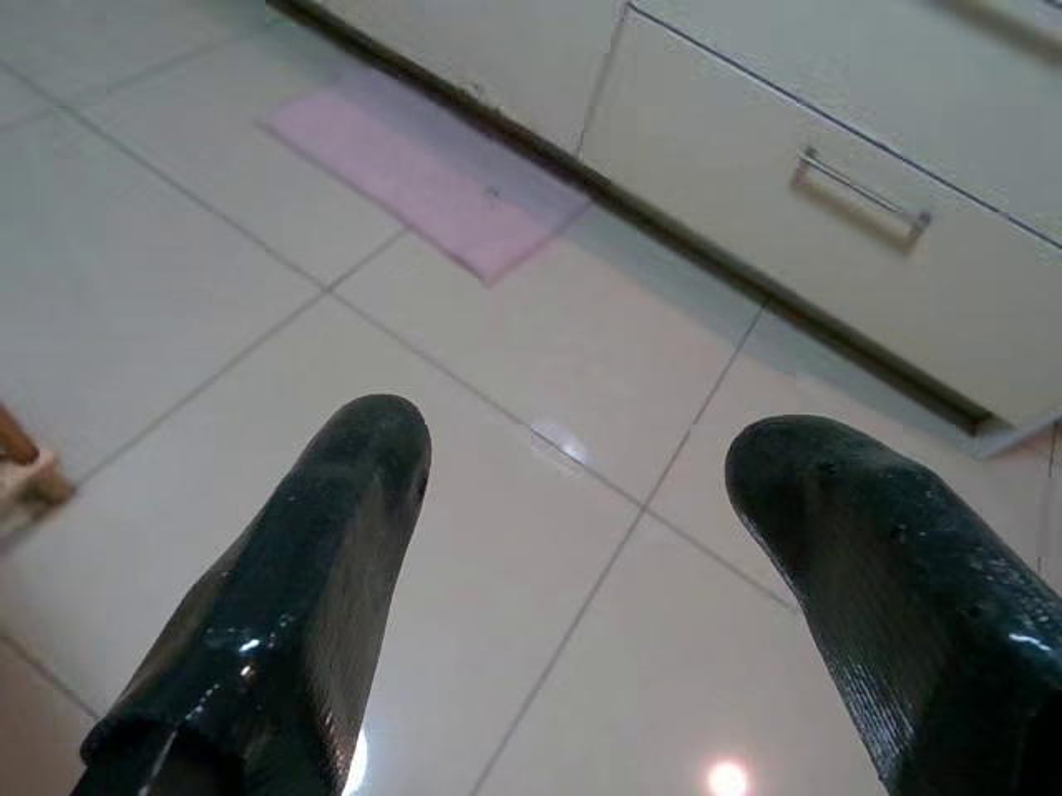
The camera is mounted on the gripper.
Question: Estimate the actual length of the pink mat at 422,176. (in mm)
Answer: It measures roughly 424 mm.

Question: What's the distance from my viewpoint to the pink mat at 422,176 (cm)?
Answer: Looks like 98.2 cm.

